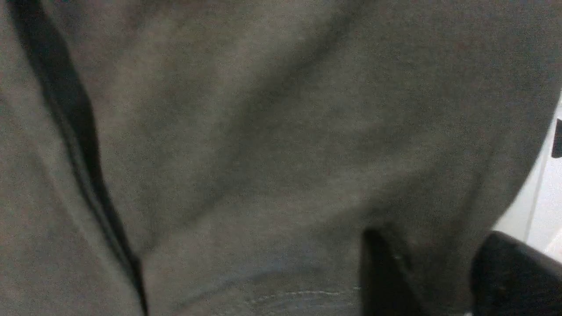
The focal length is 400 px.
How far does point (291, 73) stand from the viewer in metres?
0.10

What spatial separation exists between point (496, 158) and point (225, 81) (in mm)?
81

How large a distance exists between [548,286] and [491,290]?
0.053ft

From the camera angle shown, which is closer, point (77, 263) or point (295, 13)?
point (295, 13)

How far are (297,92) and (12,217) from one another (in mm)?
86

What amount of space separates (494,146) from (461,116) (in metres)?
0.01

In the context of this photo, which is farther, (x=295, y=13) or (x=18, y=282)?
(x=18, y=282)

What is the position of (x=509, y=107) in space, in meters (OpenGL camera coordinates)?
(0.063, 0.016, -0.111)

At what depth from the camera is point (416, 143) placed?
0.364 feet

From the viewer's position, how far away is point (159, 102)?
10.2 centimetres

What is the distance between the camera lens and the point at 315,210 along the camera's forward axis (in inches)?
4.49

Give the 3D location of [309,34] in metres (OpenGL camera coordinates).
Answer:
(0.007, 0.032, -0.098)

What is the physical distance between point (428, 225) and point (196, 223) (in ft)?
0.23

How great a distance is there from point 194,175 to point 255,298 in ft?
0.15

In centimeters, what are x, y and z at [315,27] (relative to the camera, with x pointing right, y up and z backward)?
(0.8, 3.3, -9.7)

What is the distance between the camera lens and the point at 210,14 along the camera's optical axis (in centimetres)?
9.7

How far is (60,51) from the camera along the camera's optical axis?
0.10 meters

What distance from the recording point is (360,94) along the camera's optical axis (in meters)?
0.11

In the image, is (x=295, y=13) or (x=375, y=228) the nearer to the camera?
(x=295, y=13)

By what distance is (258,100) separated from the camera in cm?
10.4

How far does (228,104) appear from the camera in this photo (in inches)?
4.07
